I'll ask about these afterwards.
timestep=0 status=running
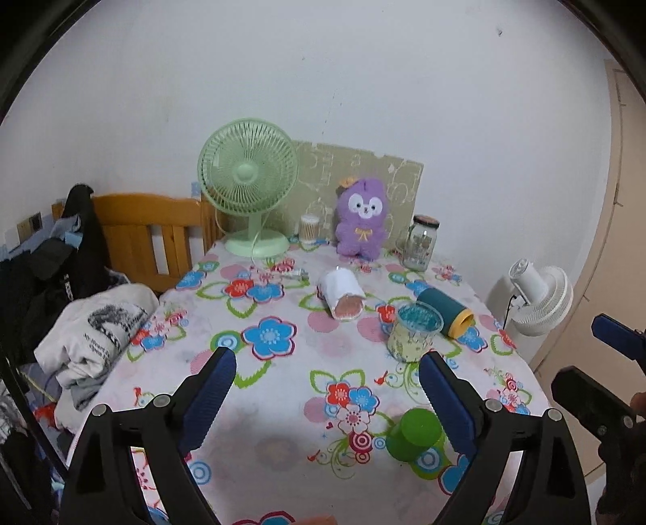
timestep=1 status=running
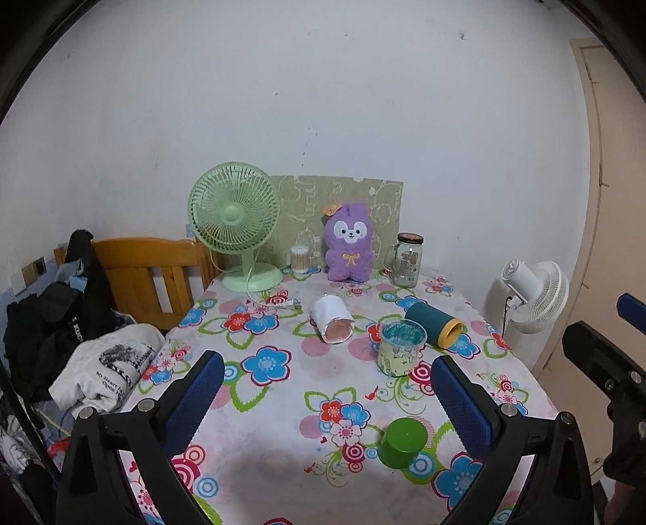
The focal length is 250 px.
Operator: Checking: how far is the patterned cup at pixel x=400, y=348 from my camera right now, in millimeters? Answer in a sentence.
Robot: The camera sees the patterned cup at pixel x=400, y=348 at a depth of 342 mm.
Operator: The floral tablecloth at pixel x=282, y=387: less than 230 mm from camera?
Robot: nope
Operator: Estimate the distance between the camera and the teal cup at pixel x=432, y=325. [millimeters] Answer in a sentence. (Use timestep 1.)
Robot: The range from the camera to the teal cup at pixel x=432, y=325 is 434 mm.
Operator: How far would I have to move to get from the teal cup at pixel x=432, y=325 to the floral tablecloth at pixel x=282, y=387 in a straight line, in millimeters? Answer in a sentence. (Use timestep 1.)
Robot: The vector from the teal cup at pixel x=432, y=325 to the floral tablecloth at pixel x=282, y=387 has a length of 291 mm.
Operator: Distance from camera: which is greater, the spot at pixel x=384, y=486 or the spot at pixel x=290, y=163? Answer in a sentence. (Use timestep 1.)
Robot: Of the spot at pixel x=384, y=486 and the spot at pixel x=290, y=163, the camera is farther from the spot at pixel x=290, y=163.
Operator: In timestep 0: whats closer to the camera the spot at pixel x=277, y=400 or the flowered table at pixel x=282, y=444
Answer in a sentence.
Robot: Between the spot at pixel x=277, y=400 and the flowered table at pixel x=282, y=444, the one more in the foreground is the flowered table at pixel x=282, y=444.
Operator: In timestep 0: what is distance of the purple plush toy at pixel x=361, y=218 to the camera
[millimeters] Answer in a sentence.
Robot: The purple plush toy at pixel x=361, y=218 sits 629 mm from the camera.
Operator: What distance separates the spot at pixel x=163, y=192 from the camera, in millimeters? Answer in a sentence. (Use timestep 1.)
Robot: From where the picture was taken, the spot at pixel x=163, y=192 is about 661 mm away.
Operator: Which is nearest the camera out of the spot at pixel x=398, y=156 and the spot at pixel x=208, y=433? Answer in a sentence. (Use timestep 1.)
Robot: Between the spot at pixel x=398, y=156 and the spot at pixel x=208, y=433, the one more in the foreground is the spot at pixel x=208, y=433.
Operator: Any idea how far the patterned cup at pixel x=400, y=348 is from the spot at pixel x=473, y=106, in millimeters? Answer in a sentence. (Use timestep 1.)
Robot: The distance of the patterned cup at pixel x=400, y=348 from the spot at pixel x=473, y=106 is about 844 mm.
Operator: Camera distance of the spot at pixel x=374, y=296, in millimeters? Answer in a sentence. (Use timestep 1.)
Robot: Measured from the camera, the spot at pixel x=374, y=296 is 631 mm away.
